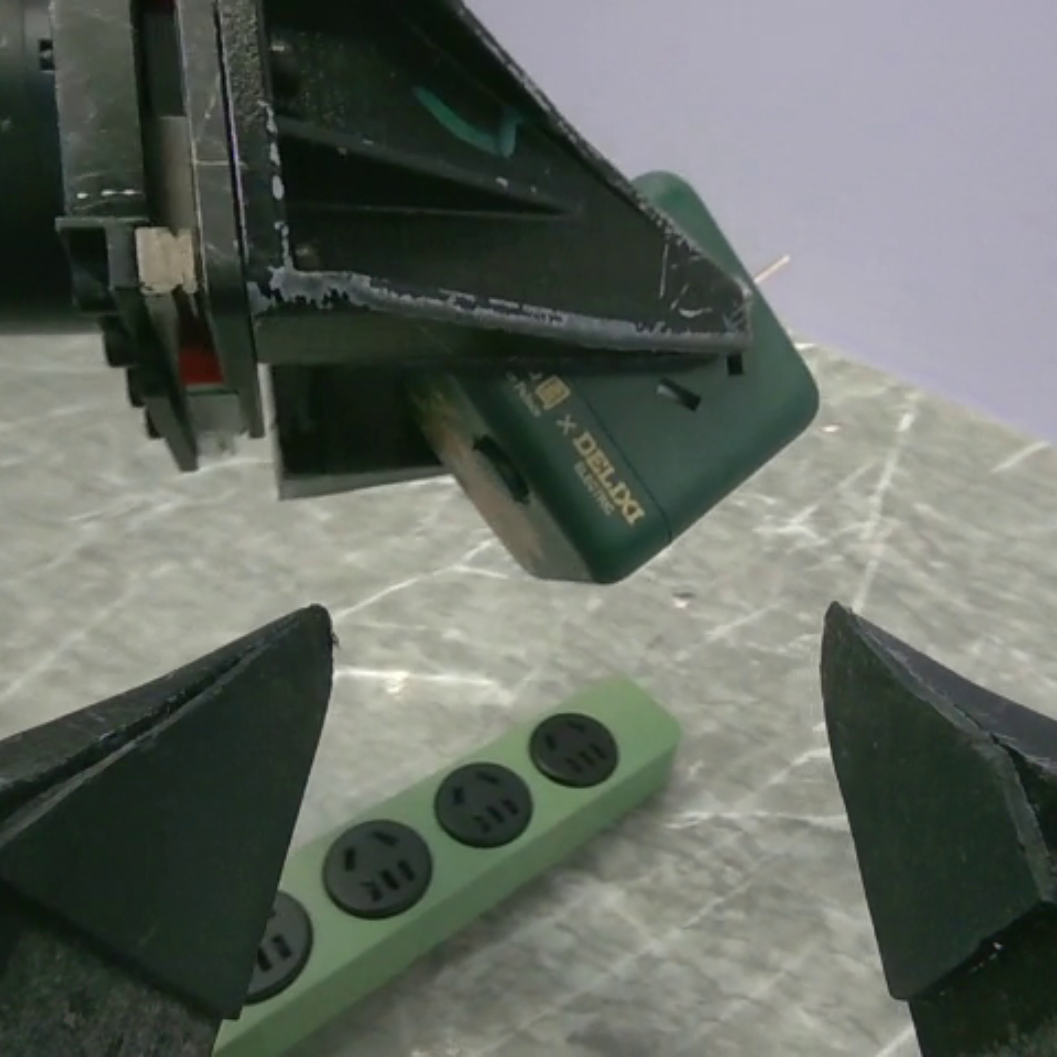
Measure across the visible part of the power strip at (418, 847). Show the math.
Physical size ≈ 5.2 cm
Edges: (386, 802), (470, 921)
Size in the image = sqrt((470 - 386)^2 + (921 - 802)^2) = 146 px
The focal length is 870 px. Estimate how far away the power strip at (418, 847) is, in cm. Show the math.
Depth = focal length * physical size / size in the image = 870 * 5.2 / 146 = 31.0 cm
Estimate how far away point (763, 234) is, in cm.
64.4
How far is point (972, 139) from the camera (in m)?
0.529
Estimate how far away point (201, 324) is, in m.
0.121
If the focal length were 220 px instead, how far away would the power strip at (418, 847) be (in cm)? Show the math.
Depth = focal length * physical size / size in the image = 220 * 5.2 / 146 = 7.8 cm
